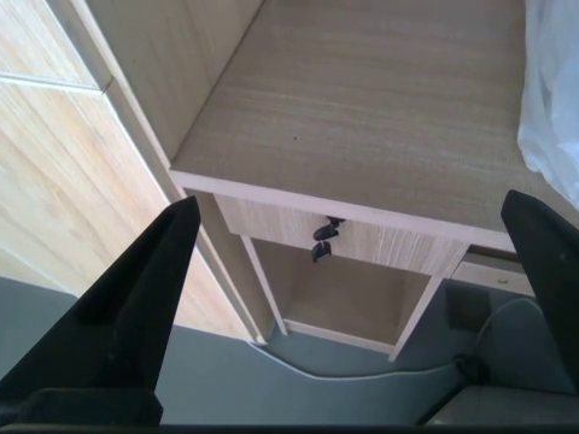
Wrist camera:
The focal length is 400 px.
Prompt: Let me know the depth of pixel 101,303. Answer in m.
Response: About 0.088 m

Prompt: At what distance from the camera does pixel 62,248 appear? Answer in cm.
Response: About 66.7 cm

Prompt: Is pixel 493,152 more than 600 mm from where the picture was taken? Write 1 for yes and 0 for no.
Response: 0

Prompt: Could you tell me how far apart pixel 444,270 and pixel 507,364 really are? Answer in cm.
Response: About 62.3 cm

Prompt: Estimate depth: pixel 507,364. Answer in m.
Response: About 0.892 m

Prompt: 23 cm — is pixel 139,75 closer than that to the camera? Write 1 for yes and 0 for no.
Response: 0

